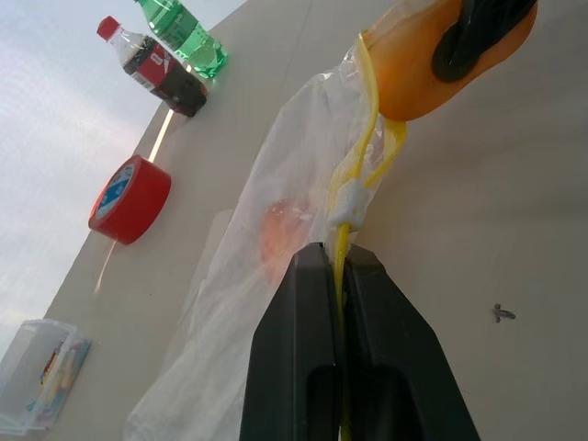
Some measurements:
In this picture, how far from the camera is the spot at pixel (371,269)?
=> 3.0 inches.
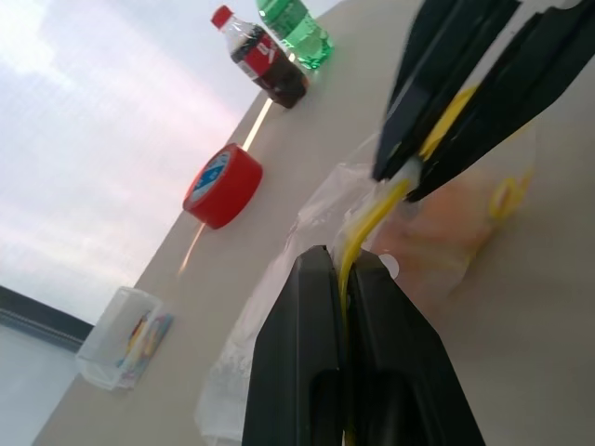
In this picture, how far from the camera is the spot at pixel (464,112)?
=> 3.4 inches.
